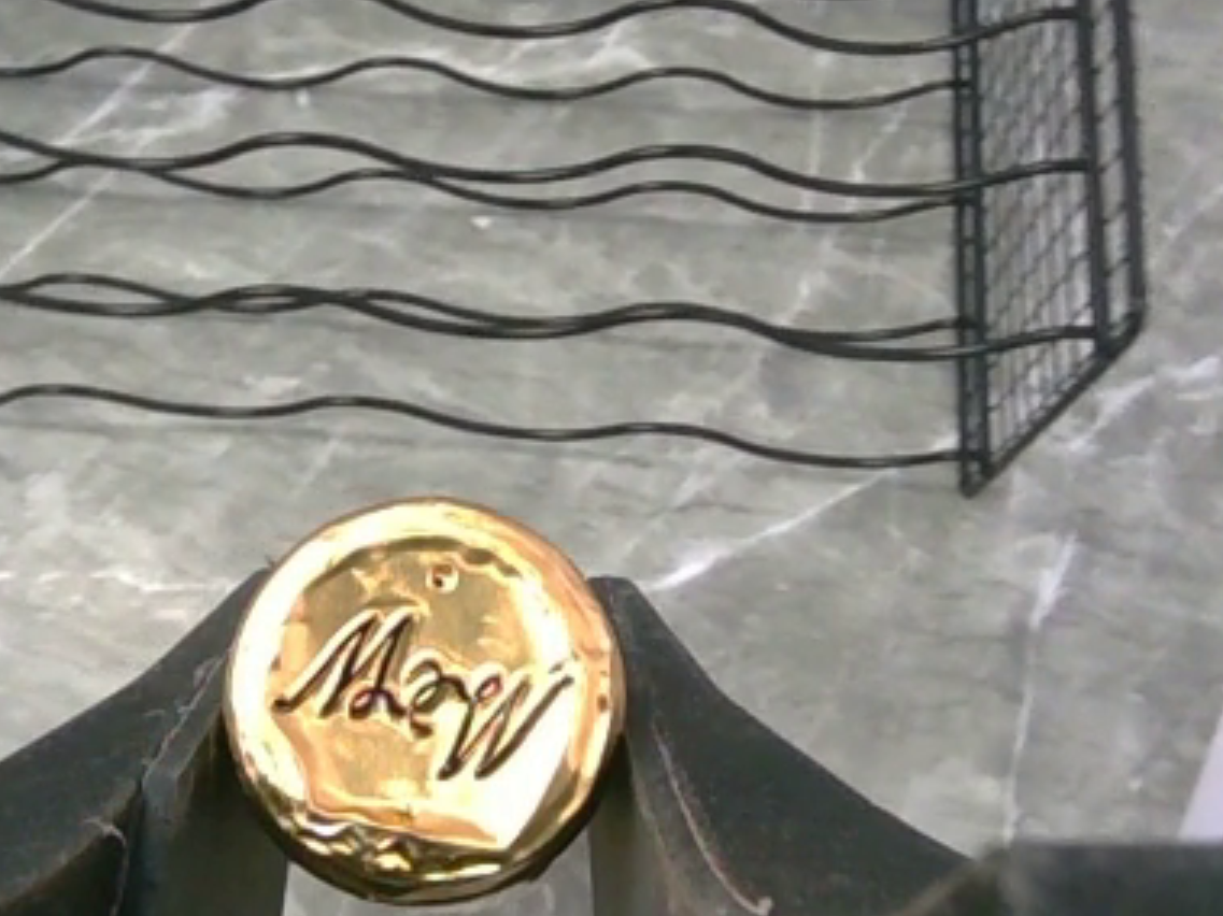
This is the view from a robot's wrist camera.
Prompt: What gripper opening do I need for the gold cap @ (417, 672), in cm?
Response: It's about 2.9 centimetres across.

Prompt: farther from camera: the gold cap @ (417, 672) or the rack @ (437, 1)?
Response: The rack is further away.

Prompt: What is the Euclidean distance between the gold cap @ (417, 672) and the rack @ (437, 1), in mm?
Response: ~411 millimetres

